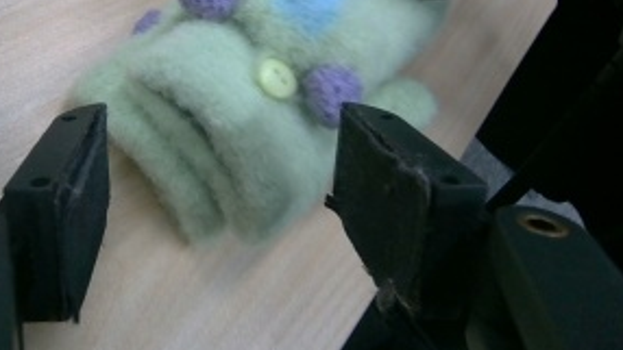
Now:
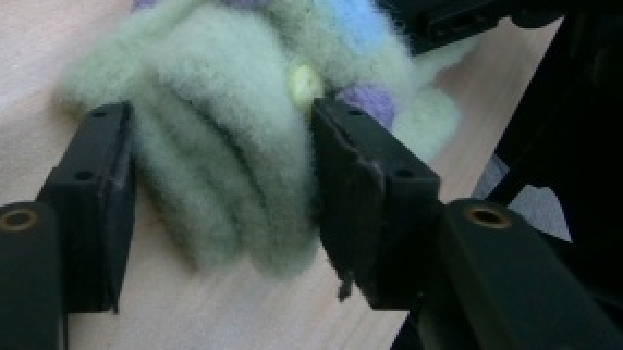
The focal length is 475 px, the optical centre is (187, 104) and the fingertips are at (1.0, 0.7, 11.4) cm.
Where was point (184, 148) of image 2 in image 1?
[163, 136]
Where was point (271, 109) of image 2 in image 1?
[223, 91]
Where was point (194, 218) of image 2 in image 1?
[178, 198]
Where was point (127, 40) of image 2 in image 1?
[121, 56]
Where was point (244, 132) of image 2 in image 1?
[200, 111]
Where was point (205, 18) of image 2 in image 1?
[179, 30]
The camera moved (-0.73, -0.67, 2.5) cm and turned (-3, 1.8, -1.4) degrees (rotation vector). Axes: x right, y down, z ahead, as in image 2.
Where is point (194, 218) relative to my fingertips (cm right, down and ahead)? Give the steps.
Match in image 1: (178, 198)
Lens distortion: small
With the camera's turn undone = (178, 198) rotated by (3, -1.8, 1.4) degrees = (161, 172)
Shift in y = 172 - 218 = -46 px
Pixels from centre = 172 - 104 = 68 px
Depth = (focal length × move down - pixels from centre × move ahead) / shift = (475 × (-0.67) - 68 × 2.5) / (-46) = (-318.25 - 170) / (-46) = -488.25 / (-46) = 10.6 cm
Right of the camera = (x - centre x) × depth / focal length = (194 - 187) × 10.6 / 475 = 0.2 cm
Down from the camera = (y - centre y) × depth / focal length = (218 - 104) × 10.6 / 475 = 2.5 cm
From the fingertips = (right, down, depth) - fingertips = (0.2, 2.5, 10.6) - (1.0, 0.7, 11.4) = (-0.8, 1.8, -0.8) cm
Between the fingers? maybe
